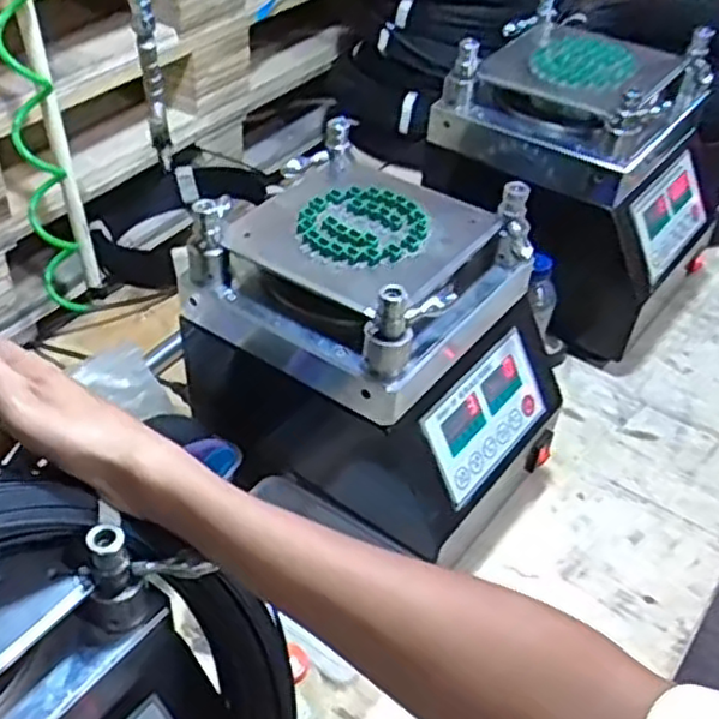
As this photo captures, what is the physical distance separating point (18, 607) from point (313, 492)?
1.141 feet

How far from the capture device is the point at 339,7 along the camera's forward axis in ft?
4.74

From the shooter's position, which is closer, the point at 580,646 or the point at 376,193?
the point at 580,646

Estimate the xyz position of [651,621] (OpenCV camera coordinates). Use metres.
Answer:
(0.261, 0.238, 0.742)

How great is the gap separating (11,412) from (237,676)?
20.8 centimetres

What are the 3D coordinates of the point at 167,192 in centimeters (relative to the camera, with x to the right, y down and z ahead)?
(-29.3, -25.0, 122.1)

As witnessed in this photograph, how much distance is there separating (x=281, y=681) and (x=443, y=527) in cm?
23.6

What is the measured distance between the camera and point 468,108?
0.93 metres

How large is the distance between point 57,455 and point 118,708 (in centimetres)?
15.6

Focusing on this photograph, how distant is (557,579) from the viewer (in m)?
0.77

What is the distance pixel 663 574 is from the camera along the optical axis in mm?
784

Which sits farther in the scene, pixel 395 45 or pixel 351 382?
pixel 395 45

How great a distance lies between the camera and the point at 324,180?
0.74 meters

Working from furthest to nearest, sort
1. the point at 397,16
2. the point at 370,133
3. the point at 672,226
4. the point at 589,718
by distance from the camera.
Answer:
the point at 370,133, the point at 397,16, the point at 672,226, the point at 589,718

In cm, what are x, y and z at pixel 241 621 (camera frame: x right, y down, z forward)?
(-7.0, 15.6, 46.3)

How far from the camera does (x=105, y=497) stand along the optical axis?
415 millimetres

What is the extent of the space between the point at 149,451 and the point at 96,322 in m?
0.66

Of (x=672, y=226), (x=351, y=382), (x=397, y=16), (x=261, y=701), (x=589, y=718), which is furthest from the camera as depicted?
(x=397, y=16)

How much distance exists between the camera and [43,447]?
1.306ft

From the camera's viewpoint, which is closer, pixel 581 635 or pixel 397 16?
pixel 581 635

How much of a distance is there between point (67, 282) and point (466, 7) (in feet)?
2.24

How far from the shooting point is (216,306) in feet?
2.19

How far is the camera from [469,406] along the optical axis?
0.69 m
